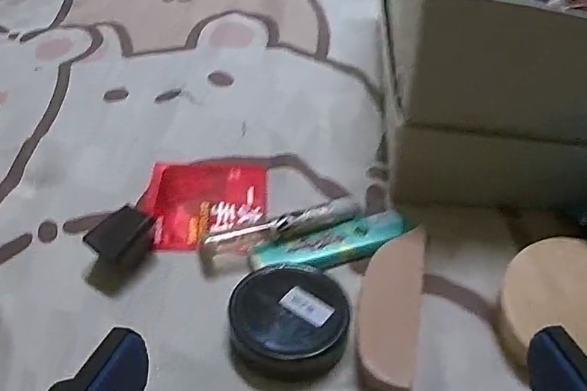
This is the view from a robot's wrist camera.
**Question:** Which direction, right or left as seen by the camera, moves the red packet at pixel x=190, y=202 horizontally farther from the wooden disc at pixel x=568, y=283?
**Answer:** Left.

**Question:** When the red packet at pixel x=190, y=202 is pulled away from the wooden disc, which side of the red packet at pixel x=190, y=202 goes last, right or left?
**Answer:** Right.

